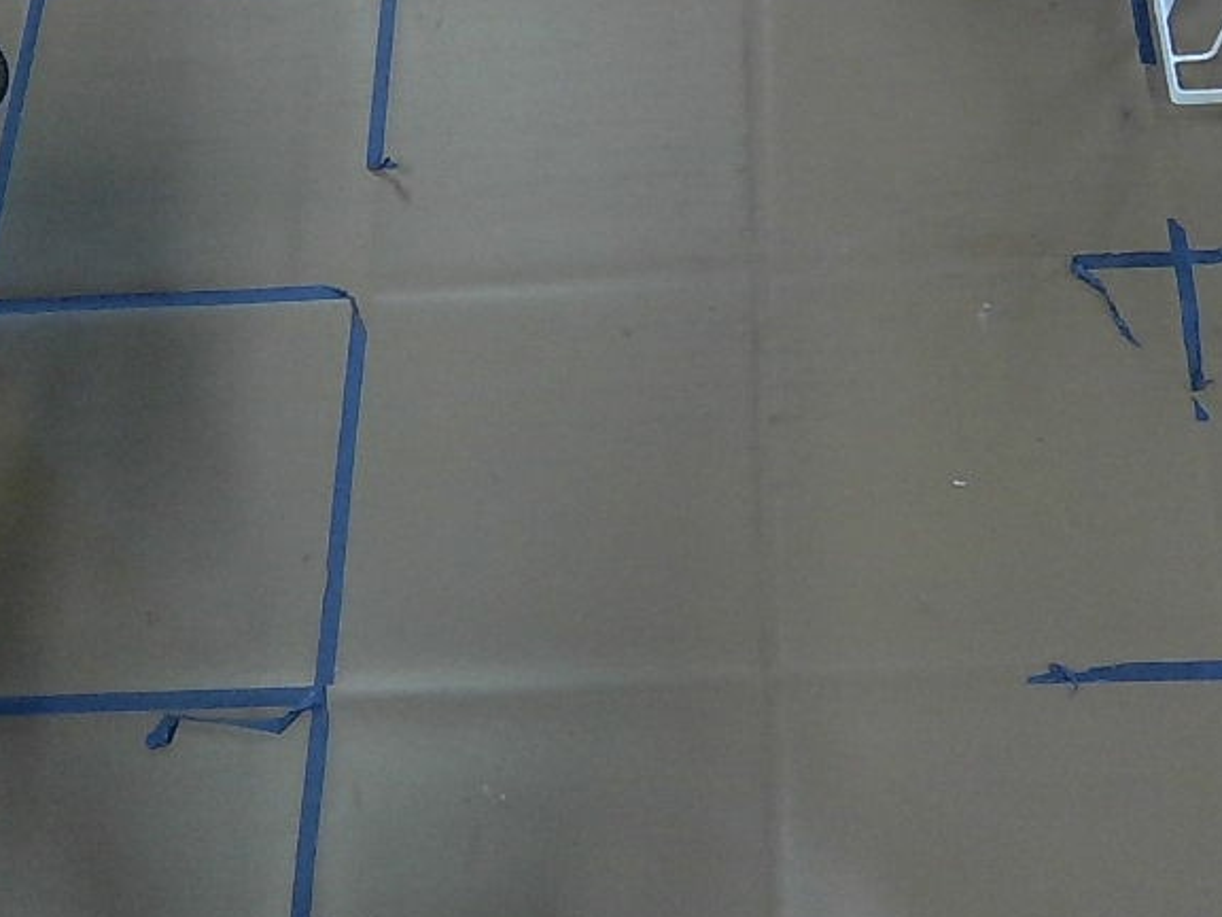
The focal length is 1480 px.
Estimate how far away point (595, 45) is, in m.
0.955
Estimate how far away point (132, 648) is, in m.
0.810
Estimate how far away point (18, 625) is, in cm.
82.4
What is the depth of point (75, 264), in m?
0.911
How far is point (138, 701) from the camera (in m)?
0.800
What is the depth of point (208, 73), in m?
0.968
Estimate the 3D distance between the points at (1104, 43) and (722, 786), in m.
0.509
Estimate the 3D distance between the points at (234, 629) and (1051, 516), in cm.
45.3
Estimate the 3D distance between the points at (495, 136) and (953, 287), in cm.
30.4
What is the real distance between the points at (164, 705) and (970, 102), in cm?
58.2
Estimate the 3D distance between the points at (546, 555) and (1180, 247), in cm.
41.0
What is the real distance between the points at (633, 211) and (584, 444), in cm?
15.1
